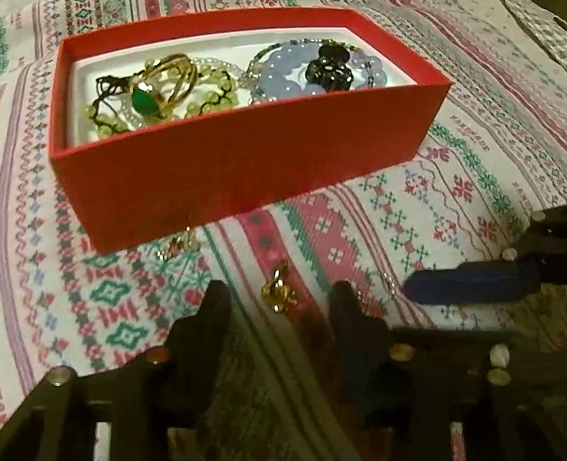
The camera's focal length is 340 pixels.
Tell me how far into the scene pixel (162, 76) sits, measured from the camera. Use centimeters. 12.7 cm.
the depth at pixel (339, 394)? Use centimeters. I'd estimate 11.2 cm.
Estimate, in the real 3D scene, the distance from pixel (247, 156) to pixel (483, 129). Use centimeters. Around 19.5 cm, point to point.
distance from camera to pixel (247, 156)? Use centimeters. The depth is 11.9 cm.
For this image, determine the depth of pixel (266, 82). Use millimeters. Estimated at 143 mm.
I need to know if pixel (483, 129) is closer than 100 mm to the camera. no
